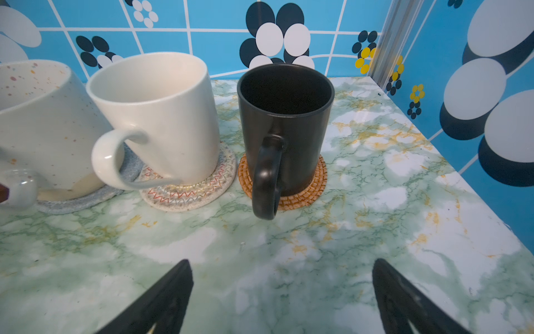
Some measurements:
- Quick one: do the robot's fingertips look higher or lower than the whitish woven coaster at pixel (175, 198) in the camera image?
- The robot's fingertips are lower in the camera image.
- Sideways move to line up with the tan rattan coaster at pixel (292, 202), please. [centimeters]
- Something like 1.5 centimeters right.
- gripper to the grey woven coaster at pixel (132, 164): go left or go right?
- That's left.
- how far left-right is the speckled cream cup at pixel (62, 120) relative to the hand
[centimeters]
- My estimate is 16.9 centimeters left.
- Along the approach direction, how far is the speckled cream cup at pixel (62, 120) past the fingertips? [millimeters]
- It's 79 millimeters.
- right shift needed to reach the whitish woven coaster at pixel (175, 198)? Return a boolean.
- false
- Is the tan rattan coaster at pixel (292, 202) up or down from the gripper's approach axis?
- Move the gripper down.
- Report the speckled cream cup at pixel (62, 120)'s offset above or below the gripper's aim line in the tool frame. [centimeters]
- Go 5.1 centimeters up.
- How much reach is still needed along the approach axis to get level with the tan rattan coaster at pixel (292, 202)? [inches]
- Looks like 3.9 inches.
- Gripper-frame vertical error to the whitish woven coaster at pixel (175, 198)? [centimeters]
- Shift 2.9 centimeters down.
